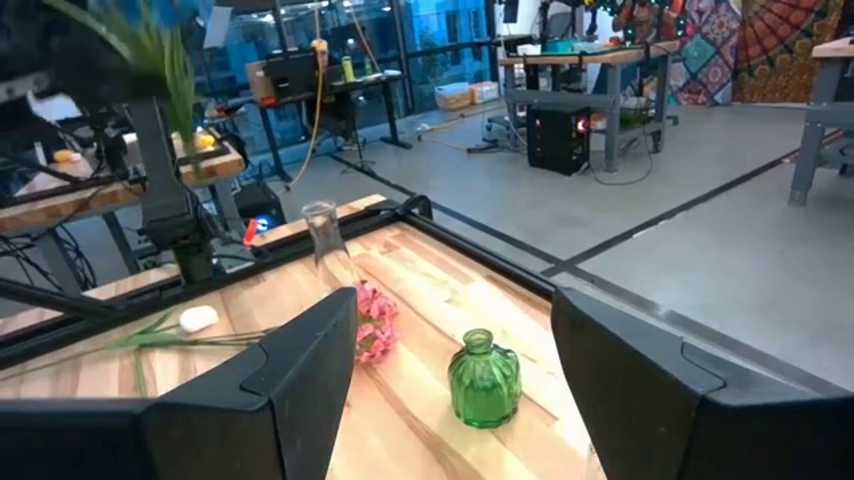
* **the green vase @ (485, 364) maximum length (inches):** 3.5
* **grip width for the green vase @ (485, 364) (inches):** 2.4
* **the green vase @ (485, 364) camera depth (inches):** 14.8
